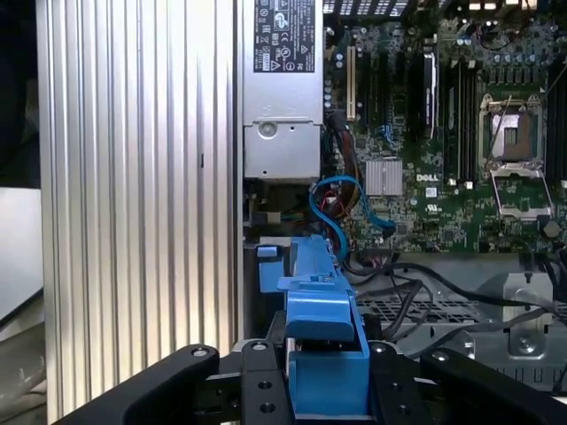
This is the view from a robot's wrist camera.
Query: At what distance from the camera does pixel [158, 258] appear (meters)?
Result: 0.452 meters
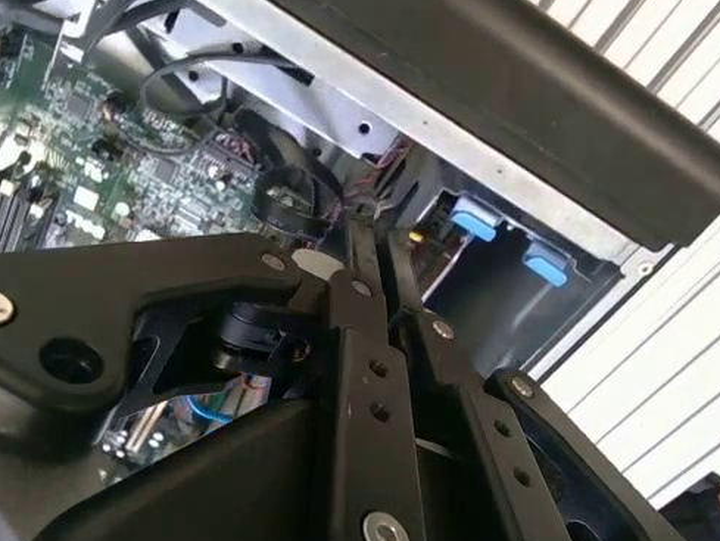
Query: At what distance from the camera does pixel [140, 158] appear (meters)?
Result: 0.341 meters
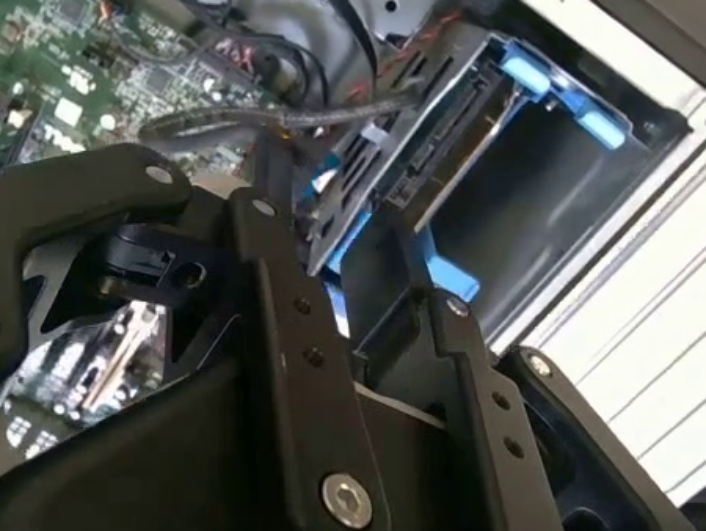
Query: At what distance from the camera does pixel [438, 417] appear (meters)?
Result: 0.103 meters
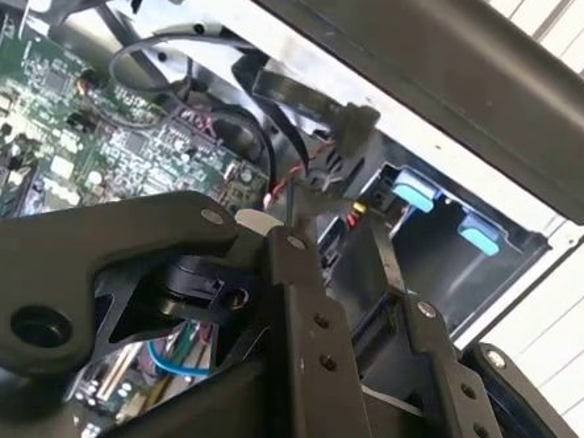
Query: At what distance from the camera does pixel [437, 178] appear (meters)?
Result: 0.191 meters
